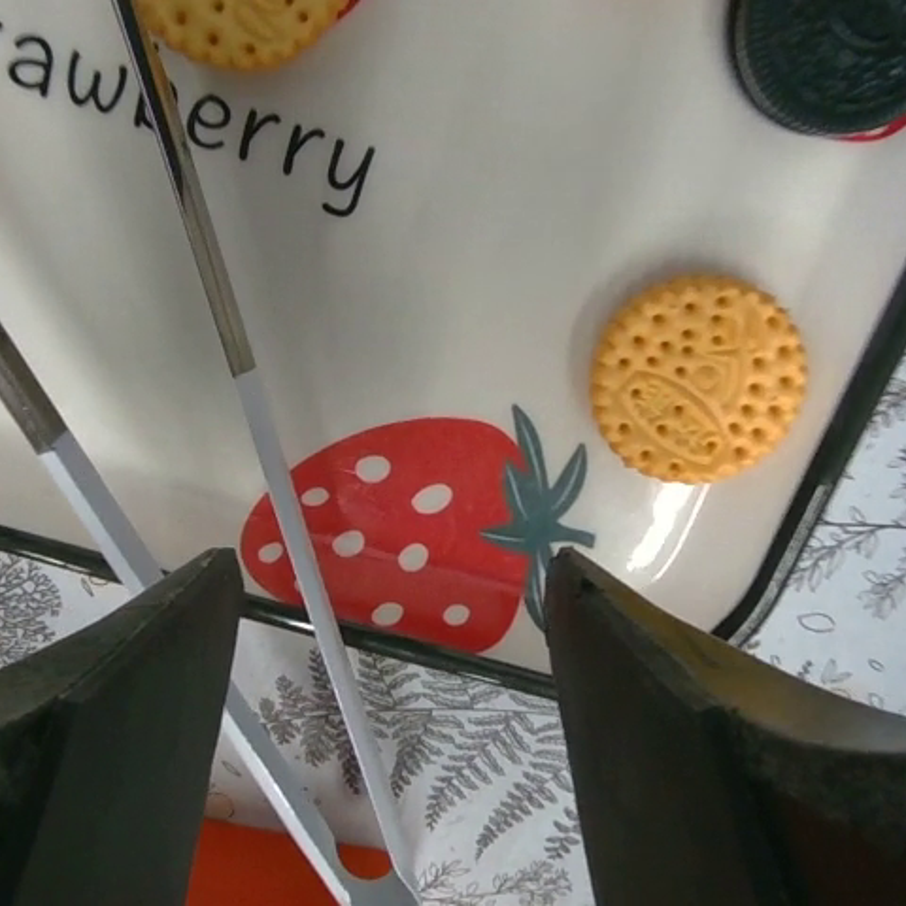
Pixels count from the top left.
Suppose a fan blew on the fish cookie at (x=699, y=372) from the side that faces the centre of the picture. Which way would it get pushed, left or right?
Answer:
right
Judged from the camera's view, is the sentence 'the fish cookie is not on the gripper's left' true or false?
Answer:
true
